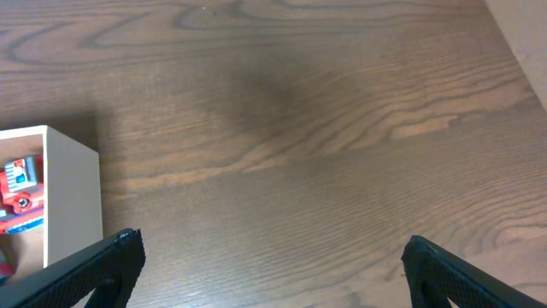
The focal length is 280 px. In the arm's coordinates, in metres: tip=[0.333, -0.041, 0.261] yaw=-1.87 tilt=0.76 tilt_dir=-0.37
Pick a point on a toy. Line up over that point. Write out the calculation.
Toy: at (21, 182)
Going straight down, the gripper lands at: (257, 249)
Error right in the image: about -0.233 m
Error up in the image: about 0.060 m
Image right, in the arm's axes = (cos(yaw), sin(yaw)) = (cos(-1.87), sin(-1.87)) = (-0.295, -0.956)
Image up, in the arm's axes = (-sin(yaw), cos(yaw)) = (0.956, -0.295)
Move = error right * image right + error up * image up = -0.233 * (-0.295, -0.956) + 0.060 * (0.956, -0.295) = (0.126, 0.205) m
Goal = tip + move = (0.333, -0.041) + (0.126, 0.205) = (0.459, 0.164) m
Length of the move = sqrt(0.126^2 + 0.205^2) = 0.241 m
Lined up before moving (within 0.02 m)? 0.241 >= 0.02, so no
